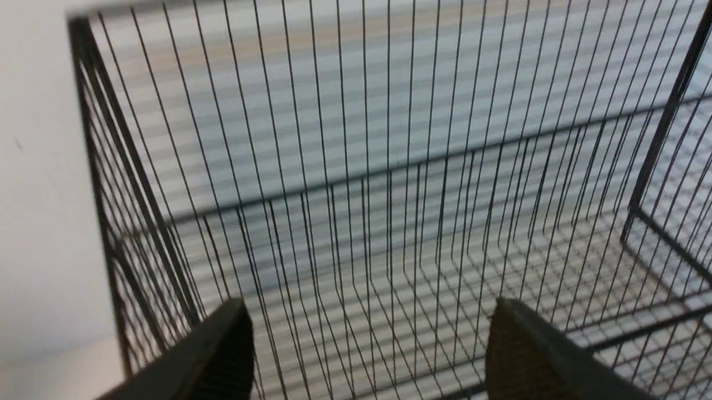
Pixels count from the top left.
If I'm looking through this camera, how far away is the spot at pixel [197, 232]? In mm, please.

around 372 mm

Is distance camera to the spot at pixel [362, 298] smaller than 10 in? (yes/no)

no

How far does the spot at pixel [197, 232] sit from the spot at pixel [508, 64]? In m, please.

around 0.249 m

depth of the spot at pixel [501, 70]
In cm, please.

around 37.4 cm

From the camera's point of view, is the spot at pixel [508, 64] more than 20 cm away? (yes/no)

yes

